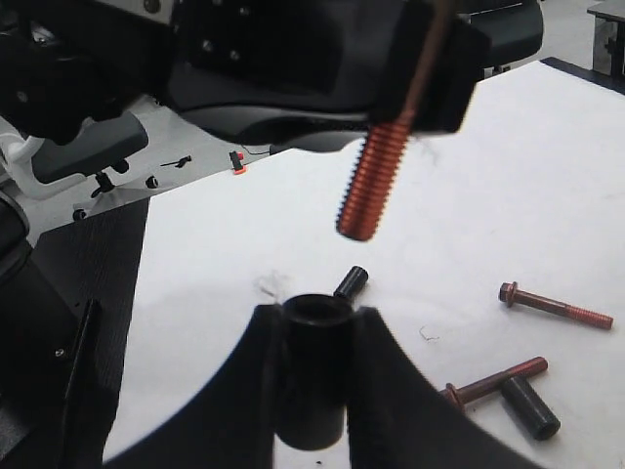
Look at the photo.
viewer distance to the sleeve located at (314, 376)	0.107 m
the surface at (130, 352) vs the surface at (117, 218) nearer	The surface at (130, 352)
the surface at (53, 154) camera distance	1.743 m
